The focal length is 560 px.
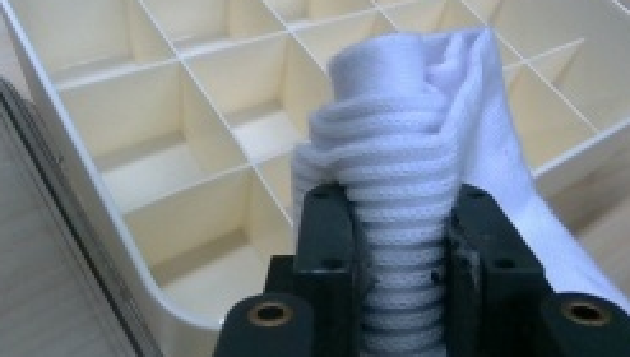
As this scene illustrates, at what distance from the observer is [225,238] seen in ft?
0.828

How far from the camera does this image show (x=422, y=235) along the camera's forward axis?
9.1 centimetres

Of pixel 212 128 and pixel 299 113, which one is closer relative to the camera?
pixel 212 128

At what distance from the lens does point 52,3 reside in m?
0.263

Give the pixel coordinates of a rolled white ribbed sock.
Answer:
[409,197]

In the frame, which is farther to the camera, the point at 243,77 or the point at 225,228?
the point at 243,77

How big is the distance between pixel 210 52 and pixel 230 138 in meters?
0.045

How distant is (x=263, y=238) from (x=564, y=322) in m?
0.185

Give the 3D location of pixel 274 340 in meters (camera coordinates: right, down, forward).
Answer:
(-0.005, 0.019, 0.064)

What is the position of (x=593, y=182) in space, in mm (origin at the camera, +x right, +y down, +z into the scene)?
(171, 2, 330)

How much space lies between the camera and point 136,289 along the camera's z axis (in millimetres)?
193

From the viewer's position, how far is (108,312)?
22.4 cm

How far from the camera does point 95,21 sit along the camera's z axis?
28.2 cm

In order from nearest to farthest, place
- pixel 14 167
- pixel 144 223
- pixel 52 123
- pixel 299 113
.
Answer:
1. pixel 144 223
2. pixel 52 123
3. pixel 14 167
4. pixel 299 113

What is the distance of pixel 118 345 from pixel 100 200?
0.073m

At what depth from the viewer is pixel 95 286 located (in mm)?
229

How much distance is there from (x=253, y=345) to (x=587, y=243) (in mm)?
287

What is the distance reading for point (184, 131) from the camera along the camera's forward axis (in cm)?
27.6
